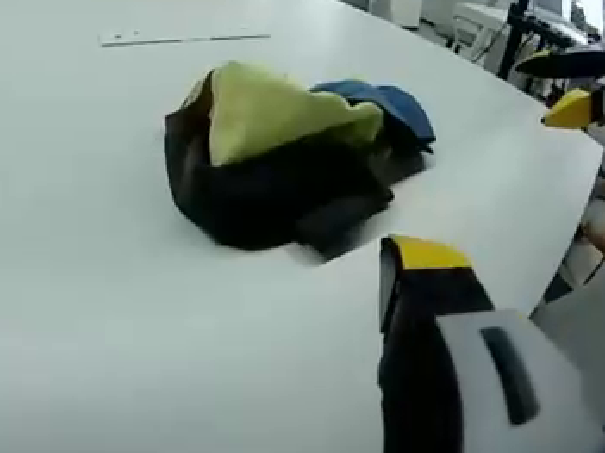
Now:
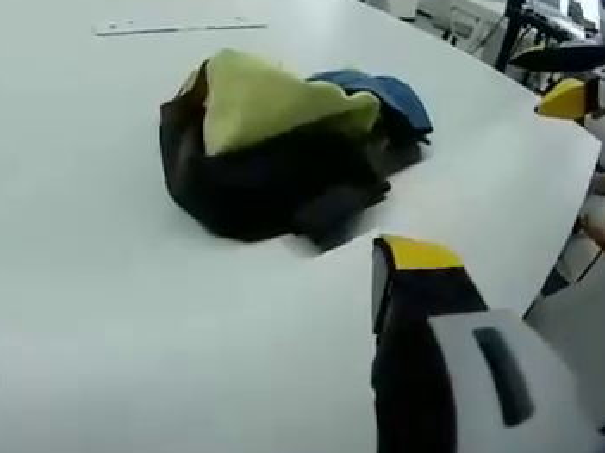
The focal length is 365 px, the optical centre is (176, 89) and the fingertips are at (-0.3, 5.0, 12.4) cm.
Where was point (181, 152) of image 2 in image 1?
[187, 162]
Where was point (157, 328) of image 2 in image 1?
[160, 332]
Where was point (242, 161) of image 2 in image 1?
[246, 171]
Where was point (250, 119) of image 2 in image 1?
[255, 130]
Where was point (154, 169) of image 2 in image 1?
[158, 179]
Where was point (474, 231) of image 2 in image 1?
[478, 239]
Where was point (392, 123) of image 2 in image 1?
[395, 133]
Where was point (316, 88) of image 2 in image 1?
[319, 99]
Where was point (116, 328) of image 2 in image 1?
[117, 331]
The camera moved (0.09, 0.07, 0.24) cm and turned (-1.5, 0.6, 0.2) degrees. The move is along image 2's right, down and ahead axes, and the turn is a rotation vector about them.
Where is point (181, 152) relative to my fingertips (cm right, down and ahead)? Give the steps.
In image 1: (187, 162)
Lens distortion: small
Without the rotation = (187, 162) rotated by (1.5, -0.6, -0.2) degrees = (183, 152)
Shift in x = 183 - 181 = 2 px, too small to triangulate
Depth ≈ 25.1 cm
Right of the camera = (x - centre x) × depth / focal length = (181 - 176) × 25.1 / 365 = 0.3 cm
Down from the camera = (y - centre y) × depth / focal length = (152 - 89) × 25.1 / 365 = 4.3 cm
From the fingertips = (right, down, depth) - fingertips = (0.3, 4.3, 25.1) - (-0.3, 5.0, 12.4) = (0.6, -0.7, 12.7) cm
If I closed now, would that point be between the fingertips? no
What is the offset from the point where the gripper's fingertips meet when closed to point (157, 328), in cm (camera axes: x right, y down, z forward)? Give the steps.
In image 1: (160, 332)
Lens distortion: too large to triangulate
Depth ≈ 16.0 cm
Right of the camera ≈ -1.0 cm
Down from the camera ≈ 12.4 cm
From the fingertips = (right, down, depth) - fingertips = (-1.0, 12.4, 16.0) - (-0.3, 5.0, 12.4) = (-0.7, 7.4, 3.6) cm
If I closed now, would that point be between the fingertips? no
